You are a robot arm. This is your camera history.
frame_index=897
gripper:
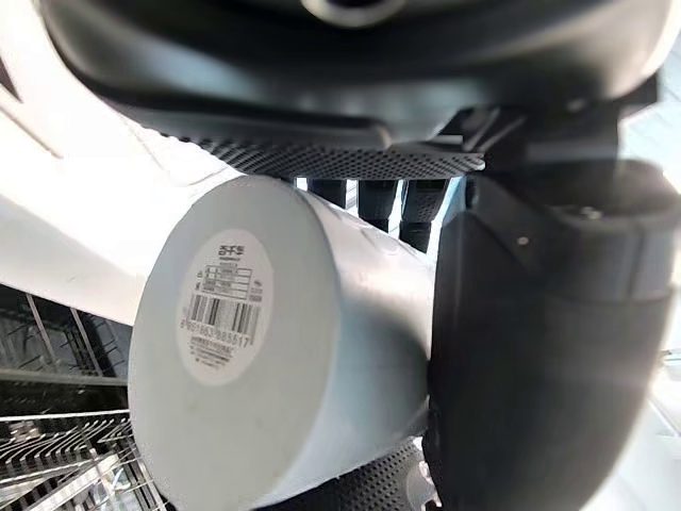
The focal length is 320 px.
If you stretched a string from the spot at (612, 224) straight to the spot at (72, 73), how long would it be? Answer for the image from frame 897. around 7.9 centimetres
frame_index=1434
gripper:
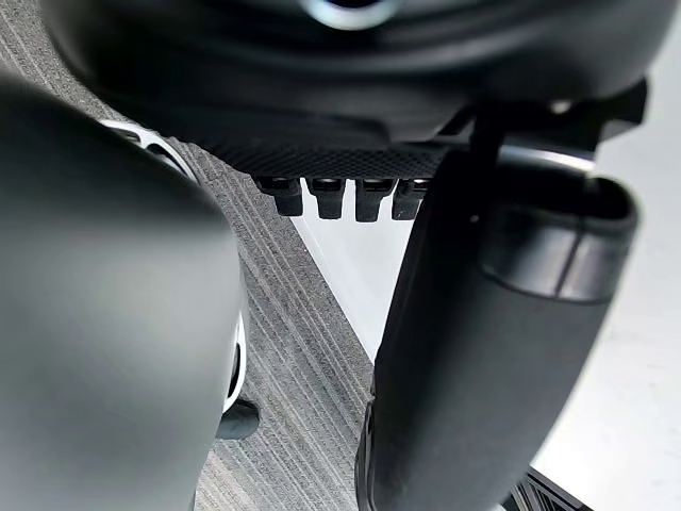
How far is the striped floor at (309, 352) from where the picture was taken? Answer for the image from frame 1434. around 62.8 centimetres
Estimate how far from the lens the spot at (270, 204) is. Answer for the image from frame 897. around 6.4 centimetres
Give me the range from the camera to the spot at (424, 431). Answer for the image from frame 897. around 7.6 centimetres
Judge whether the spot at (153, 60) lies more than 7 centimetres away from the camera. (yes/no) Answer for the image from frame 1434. no
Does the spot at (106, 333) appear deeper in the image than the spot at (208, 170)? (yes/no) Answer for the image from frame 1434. no
